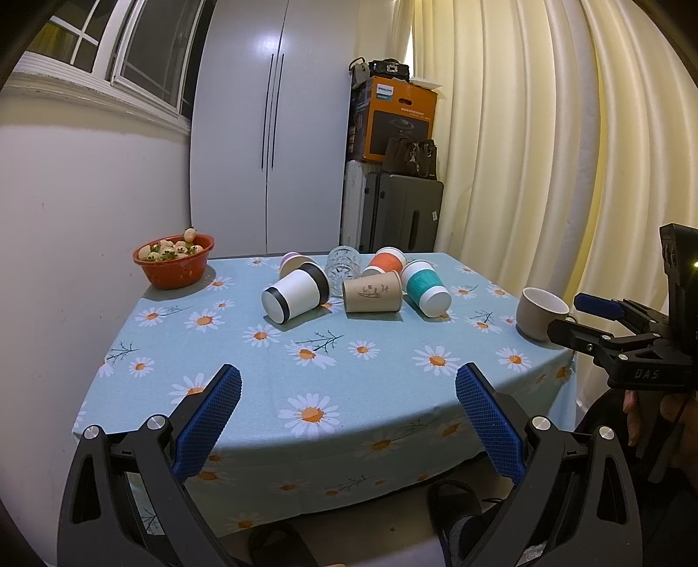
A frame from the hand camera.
Taking depth into account, pixel (182, 92) and pixel (398, 90) are 1262 mm apart.
The Euclidean distance from pixel (135, 259) to pixel (306, 354) measures 383 mm.
For pixel (275, 230) versus pixel (461, 133), the deeper object is pixel (275, 230).
From the viewpoint of this photo, pixel (398, 90) is 1236 mm away.
Between pixel (135, 259) and pixel (182, 92), the one that lies farther from the camera is pixel (182, 92).
The 3D distance between pixel (275, 230) and pixel (132, 360) comes to 1546 mm.
The depth at pixel (132, 360) is 269 mm.
